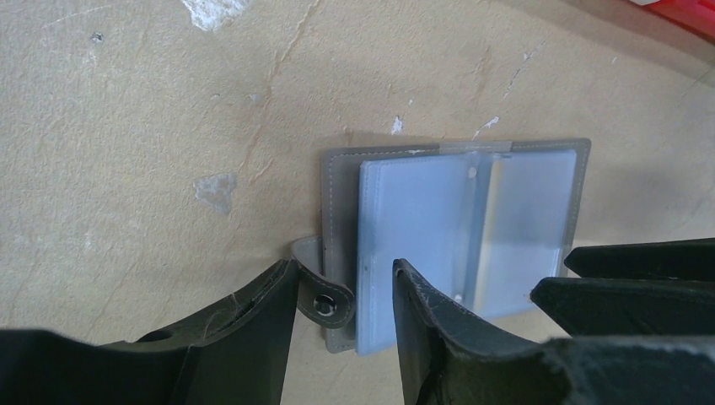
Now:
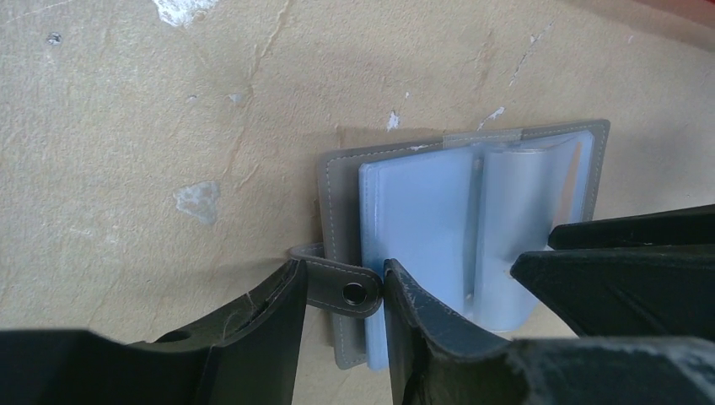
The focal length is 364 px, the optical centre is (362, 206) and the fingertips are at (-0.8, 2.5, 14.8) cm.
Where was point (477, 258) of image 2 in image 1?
[470, 261]
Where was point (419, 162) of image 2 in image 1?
[417, 164]
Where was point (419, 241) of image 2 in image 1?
[416, 238]
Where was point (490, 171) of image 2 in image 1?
[483, 179]
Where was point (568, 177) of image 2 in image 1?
[553, 191]
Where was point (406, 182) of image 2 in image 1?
[407, 182]
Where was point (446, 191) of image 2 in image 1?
[442, 195]
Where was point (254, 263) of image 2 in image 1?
[263, 252]
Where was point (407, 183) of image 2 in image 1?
[408, 183]
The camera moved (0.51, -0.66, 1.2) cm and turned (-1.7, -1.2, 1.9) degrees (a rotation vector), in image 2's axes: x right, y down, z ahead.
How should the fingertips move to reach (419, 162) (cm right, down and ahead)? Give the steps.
Same point in image 1: (417, 164)
Lens distortion: small
With the camera's turn undone = (417, 164) rotated by (1.7, 1.2, -1.9) degrees = (423, 151)
Parallax in y = 151 - 162 = -11 px
Pixels from centre = 151 - 206 = -55 px
Depth = (focal length × move down - pixels from centre × move ahead) / parallax = (364 × (-0.66) - (-55) × 1.2) / (-11) = (-240.24 - (-66)) / (-11) = -174.24 / (-11) = 15.8 cm
Right of the camera = (x - centre x) × depth / focal length = (419 - 362) × 15.8 / 364 = 2.5 cm
Down from the camera = (y - centre y) × depth / focal length = (162 - 206) × 15.8 / 364 = -1.9 cm
From the fingertips = (right, down, depth) - fingertips = (2.5, -1.9, 15.8) - (-0.8, 2.5, 14.8) = (3.3, -4.4, 1.0) cm
Is that point where the fingertips would close? no
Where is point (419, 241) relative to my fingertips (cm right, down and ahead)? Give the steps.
Same point in image 1: (416, 238)
Lens distortion: small
With the camera's turn undone = (416, 238) rotated by (1.7, 1.2, -1.9) degrees = (425, 225)
Parallax in y = 225 - 241 = -16 px
Pixels from centre = 225 - 206 = 19 px
Depth = (focal length × move down - pixels from centre × move ahead) / parallax = (364 × (-0.66) - 19 × 1.2) / (-16) = (-240.24 - 22.8) / (-16) = -263.04 / (-16) = 16.4 cm
Right of the camera = (x - centre x) × depth / focal length = (419 - 362) × 16.4 / 364 = 2.6 cm
Down from the camera = (y - centre y) × depth / focal length = (241 - 206) × 16.4 / 364 = 1.6 cm
From the fingertips = (right, down, depth) - fingertips = (2.6, 1.6, 16.4) - (-0.8, 2.5, 14.8) = (3.4, -0.9, 1.6) cm
Is that point where the fingertips would close? no
